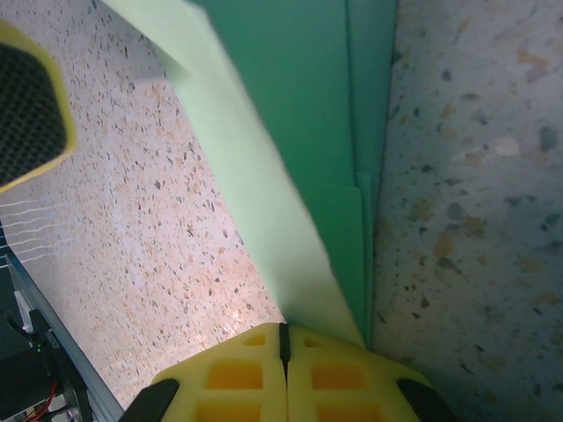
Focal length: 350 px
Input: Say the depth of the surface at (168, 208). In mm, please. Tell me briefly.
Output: 128 millimeters.
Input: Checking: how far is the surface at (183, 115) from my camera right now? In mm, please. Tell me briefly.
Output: Roughly 106 millimeters.
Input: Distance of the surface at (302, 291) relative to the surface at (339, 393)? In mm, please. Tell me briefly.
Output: Roughly 25 millimeters.
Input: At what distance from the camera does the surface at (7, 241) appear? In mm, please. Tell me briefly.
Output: The surface at (7, 241) sits about 563 millimeters away.
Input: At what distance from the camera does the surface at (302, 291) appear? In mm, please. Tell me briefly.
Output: Its depth is about 79 millimeters.
